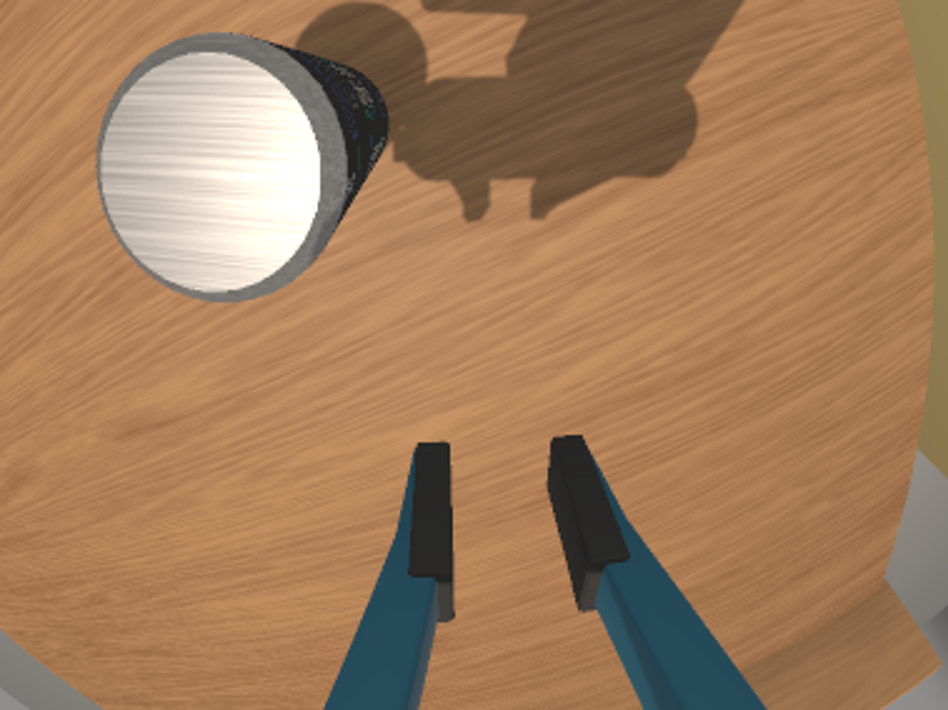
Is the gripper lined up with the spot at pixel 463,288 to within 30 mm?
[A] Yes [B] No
A
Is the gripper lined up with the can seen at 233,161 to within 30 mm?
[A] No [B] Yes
A
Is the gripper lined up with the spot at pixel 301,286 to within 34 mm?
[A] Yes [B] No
B
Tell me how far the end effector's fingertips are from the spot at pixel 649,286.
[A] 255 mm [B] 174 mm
B
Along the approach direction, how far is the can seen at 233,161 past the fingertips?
6 mm.
